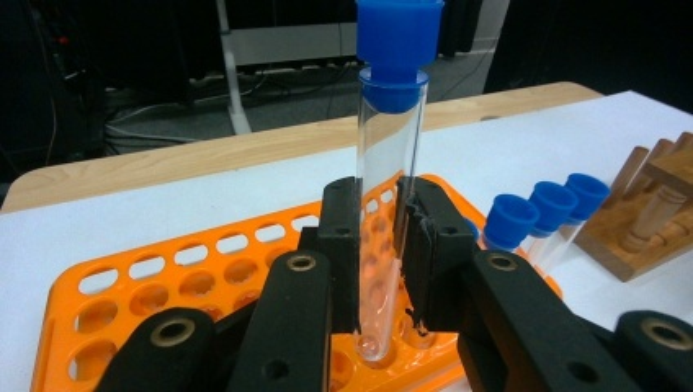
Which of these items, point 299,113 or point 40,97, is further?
point 299,113

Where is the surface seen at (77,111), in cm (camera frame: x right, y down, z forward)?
(-92.1, -29.1, 120.4)

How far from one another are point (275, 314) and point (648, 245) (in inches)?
12.52

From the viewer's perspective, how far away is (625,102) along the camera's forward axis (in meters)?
0.51

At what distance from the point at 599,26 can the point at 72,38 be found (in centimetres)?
203.0

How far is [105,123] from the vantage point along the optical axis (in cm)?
158.5

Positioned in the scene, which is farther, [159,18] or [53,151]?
[159,18]

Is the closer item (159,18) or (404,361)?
(404,361)

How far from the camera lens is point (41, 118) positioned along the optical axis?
43.68 inches

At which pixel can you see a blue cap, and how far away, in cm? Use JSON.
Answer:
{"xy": [401, 49], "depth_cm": 5.8}

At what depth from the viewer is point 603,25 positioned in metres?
1.03

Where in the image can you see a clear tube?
(389, 203)

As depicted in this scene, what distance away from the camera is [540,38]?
123.7 cm

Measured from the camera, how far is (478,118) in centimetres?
49.5

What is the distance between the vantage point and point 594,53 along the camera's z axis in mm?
1070

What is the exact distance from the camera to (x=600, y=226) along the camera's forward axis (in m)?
0.28

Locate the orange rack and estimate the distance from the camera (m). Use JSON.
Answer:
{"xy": [165, 270], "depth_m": 0.188}

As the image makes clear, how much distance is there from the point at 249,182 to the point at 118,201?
0.11 m

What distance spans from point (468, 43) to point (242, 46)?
167.7 cm

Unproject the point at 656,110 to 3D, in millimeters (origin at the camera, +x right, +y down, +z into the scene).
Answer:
(437, -122, 497)
